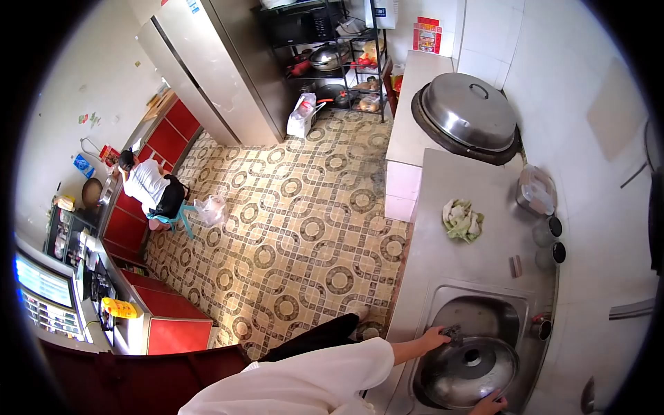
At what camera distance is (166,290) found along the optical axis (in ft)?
5.30

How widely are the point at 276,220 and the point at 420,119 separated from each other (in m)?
1.28

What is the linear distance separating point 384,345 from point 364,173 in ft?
4.95

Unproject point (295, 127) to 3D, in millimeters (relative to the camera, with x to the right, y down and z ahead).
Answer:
(-422, -866, 1822)

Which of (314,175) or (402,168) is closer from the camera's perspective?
(402,168)

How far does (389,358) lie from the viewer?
1.064 ft

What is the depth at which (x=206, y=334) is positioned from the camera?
1.24 m

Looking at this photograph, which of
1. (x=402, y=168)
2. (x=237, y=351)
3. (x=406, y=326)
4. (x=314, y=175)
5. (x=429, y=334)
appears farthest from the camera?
(x=314, y=175)

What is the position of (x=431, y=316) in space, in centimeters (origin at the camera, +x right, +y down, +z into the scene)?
(26.7, 28.2, 54.4)

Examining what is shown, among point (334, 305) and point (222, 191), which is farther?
point (222, 191)

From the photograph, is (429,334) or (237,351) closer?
(429,334)

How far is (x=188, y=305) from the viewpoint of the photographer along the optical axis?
4.802ft

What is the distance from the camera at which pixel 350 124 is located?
1950mm

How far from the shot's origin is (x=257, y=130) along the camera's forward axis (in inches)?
72.02

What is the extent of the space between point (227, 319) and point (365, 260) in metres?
1.18

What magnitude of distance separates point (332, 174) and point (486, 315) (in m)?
1.49

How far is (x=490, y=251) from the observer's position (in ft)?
1.93

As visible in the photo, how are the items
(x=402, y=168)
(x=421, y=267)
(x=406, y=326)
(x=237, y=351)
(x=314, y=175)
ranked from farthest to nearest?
(x=314, y=175) > (x=237, y=351) > (x=402, y=168) > (x=421, y=267) > (x=406, y=326)

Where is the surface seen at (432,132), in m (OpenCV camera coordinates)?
(0.451, -0.434, 0.917)

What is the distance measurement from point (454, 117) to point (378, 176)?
85.9 centimetres

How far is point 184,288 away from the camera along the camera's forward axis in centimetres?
154.4

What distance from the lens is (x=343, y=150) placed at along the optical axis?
184.8 cm

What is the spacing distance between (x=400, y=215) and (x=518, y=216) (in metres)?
0.82
